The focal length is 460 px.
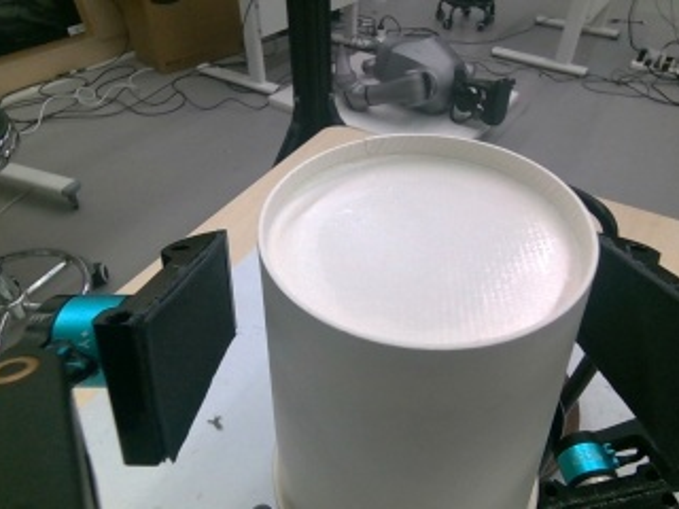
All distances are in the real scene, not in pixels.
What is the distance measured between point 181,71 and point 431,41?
1.21 m

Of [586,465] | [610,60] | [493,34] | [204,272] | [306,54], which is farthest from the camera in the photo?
[493,34]

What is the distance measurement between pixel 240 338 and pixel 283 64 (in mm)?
2258

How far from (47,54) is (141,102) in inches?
22.80

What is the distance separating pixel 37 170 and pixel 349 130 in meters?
1.33

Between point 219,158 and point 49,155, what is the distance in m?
0.61

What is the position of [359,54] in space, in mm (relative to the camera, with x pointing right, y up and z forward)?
(100, 977, 2226)

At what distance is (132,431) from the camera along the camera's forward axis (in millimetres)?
73

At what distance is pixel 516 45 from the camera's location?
8.362ft

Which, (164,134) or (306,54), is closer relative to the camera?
(306,54)

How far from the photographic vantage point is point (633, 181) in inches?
61.94

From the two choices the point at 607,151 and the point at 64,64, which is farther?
the point at 64,64

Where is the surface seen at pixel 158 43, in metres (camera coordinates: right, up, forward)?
(-0.826, 0.964, 2.117)

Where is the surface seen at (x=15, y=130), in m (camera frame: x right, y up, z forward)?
(-0.563, 0.216, 0.818)

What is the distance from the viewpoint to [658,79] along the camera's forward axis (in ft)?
7.27

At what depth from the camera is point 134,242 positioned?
1.33 m

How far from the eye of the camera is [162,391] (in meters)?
0.07

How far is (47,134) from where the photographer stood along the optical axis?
1790 millimetres

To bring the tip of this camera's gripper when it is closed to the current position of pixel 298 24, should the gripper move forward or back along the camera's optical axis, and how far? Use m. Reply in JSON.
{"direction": "forward", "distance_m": 0.969}

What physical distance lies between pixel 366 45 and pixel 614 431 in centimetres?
246.4

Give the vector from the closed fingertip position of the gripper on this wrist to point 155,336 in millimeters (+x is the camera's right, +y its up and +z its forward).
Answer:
(-43, -6, -41)

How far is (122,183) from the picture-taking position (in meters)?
1.54

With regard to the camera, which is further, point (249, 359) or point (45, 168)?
point (45, 168)

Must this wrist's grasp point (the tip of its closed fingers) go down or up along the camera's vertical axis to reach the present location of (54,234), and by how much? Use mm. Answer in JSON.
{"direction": "up", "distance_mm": 65}

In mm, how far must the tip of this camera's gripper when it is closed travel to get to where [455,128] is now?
1797

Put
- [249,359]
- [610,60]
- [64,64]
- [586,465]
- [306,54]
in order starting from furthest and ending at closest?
[610,60], [64,64], [306,54], [249,359], [586,465]

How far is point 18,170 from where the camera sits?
1475 millimetres
